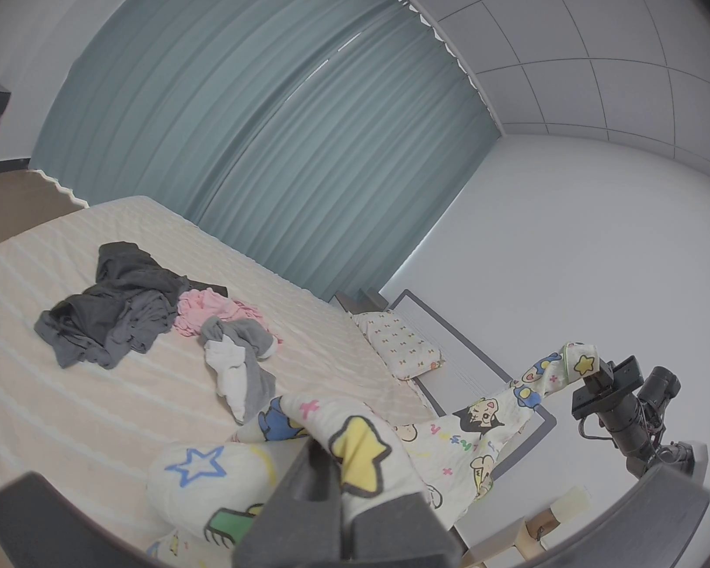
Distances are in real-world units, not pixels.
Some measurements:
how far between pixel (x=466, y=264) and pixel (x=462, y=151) 1.158m
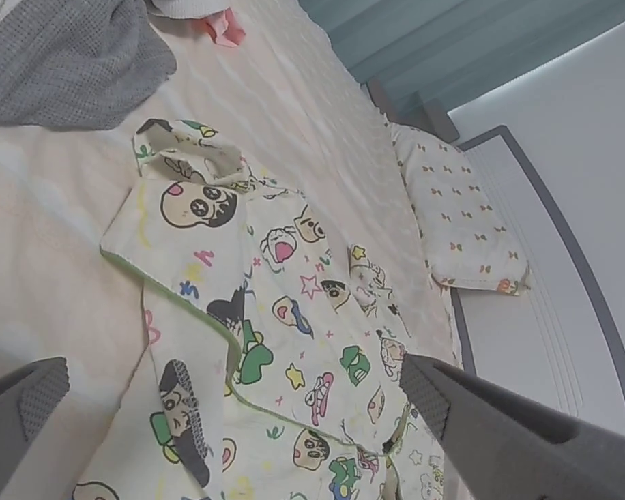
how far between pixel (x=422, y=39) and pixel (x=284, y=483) 1.647m
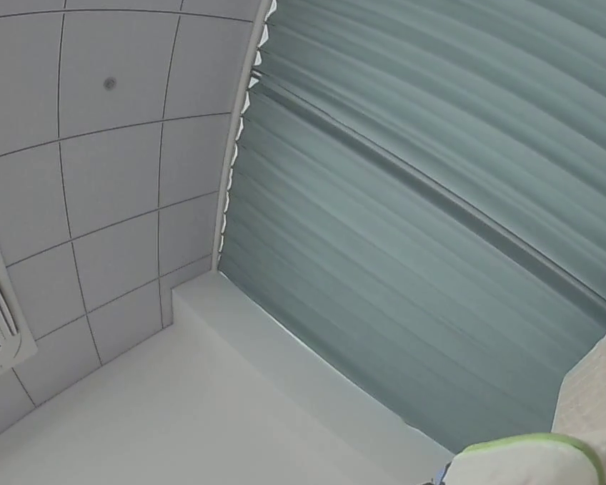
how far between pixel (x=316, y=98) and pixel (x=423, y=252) 1.069m
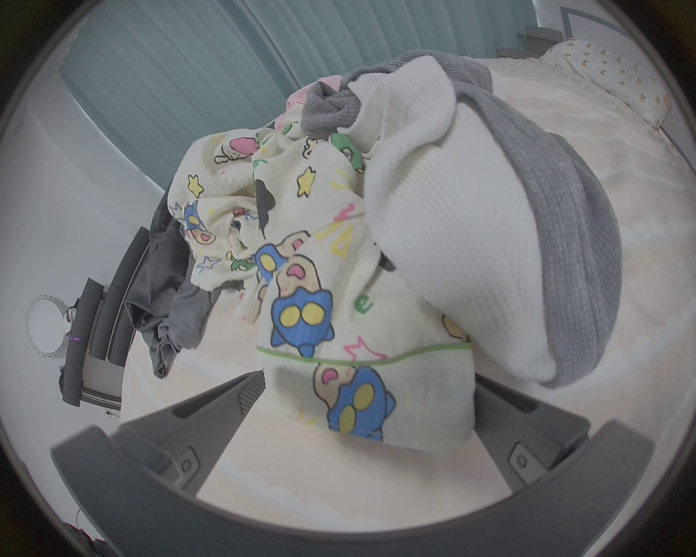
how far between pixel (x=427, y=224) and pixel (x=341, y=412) 0.099m
